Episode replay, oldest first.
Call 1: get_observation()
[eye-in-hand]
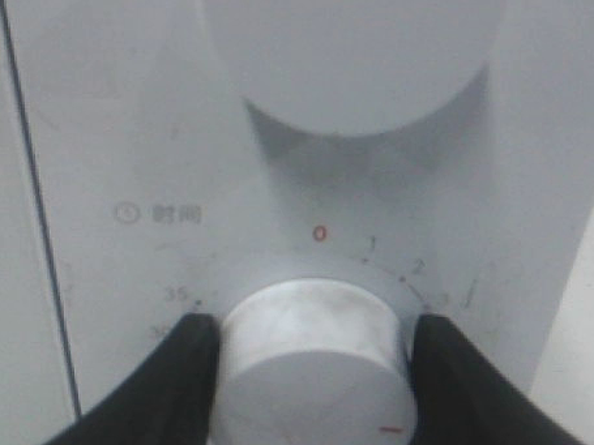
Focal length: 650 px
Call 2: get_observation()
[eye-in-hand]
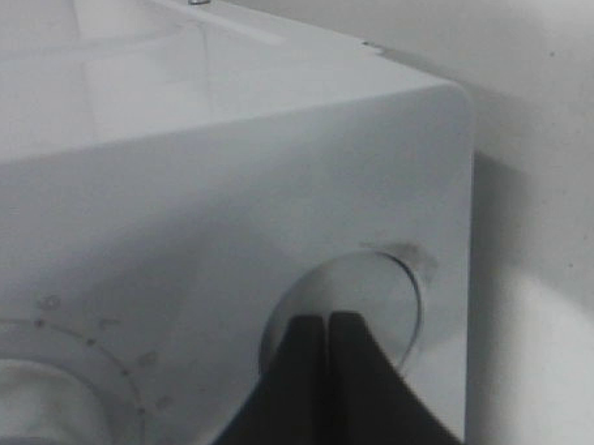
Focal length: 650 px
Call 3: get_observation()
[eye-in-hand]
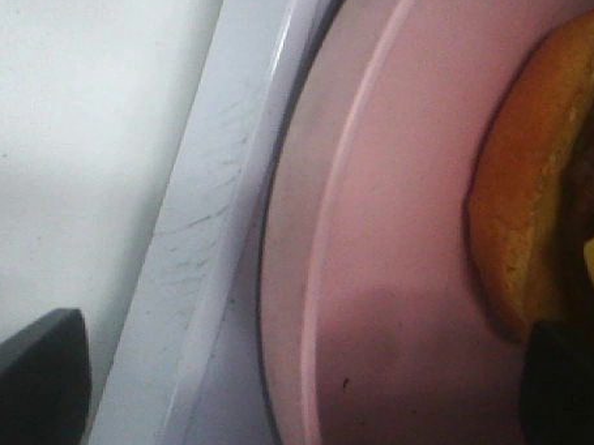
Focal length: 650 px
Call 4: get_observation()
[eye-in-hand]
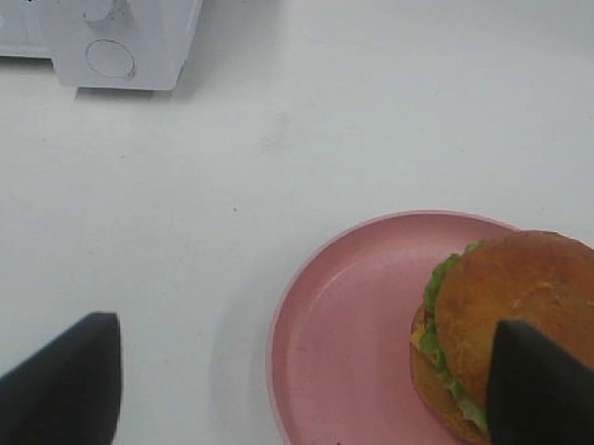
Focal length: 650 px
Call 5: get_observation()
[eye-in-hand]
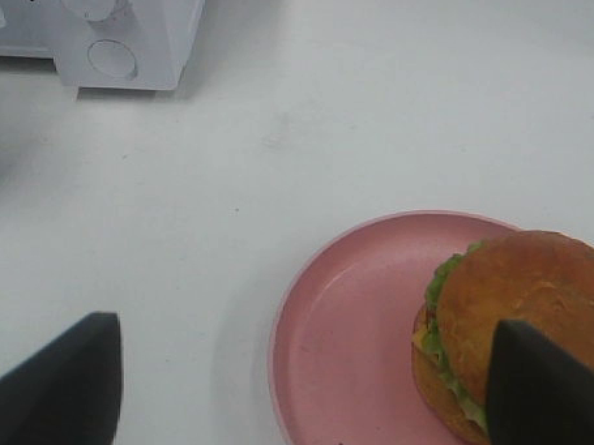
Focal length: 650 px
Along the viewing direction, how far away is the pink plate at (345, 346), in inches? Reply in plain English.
Relative to the camera, the pink plate at (345, 346) sits at a depth of 15.4 inches.

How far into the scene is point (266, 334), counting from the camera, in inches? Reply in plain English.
From the lens, point (266, 334) is about 15.7 inches away.

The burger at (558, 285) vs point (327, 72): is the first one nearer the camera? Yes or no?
yes

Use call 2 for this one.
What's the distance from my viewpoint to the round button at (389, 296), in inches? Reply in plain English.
The round button at (389, 296) is at a depth of 4.8 inches.

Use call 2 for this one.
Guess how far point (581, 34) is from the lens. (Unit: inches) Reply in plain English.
The range from the camera to point (581, 34) is 4.3 inches.

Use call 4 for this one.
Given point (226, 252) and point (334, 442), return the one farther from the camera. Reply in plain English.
Of point (226, 252) and point (334, 442), the one farther from the camera is point (226, 252).

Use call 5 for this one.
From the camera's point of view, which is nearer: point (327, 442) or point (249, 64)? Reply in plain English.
In the depth comparison of point (327, 442) and point (249, 64), the closer one is point (327, 442).

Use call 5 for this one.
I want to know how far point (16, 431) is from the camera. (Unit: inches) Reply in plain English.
Measured from the camera, point (16, 431) is 3.1 inches away.

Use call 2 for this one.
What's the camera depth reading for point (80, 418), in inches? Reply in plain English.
From the lens, point (80, 418) is about 3.7 inches away.

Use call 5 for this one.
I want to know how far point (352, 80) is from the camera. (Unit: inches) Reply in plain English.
The camera sees point (352, 80) at a depth of 21.5 inches.

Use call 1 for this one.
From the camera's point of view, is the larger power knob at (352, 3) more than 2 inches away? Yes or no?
yes

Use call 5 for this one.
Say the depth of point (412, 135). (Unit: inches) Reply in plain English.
From the lens, point (412, 135) is about 19.9 inches away.

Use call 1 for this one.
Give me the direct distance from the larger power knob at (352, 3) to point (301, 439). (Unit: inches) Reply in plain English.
The estimated distance from point (301, 439) to the larger power knob at (352, 3) is 2.9 inches.

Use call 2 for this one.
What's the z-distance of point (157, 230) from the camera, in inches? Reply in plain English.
The estimated depth of point (157, 230) from the camera is 3.8 inches.

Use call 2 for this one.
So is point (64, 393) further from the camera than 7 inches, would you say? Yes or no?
no

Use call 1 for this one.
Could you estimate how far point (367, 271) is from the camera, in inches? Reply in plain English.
By my estimate, point (367, 271) is 4.5 inches from the camera.

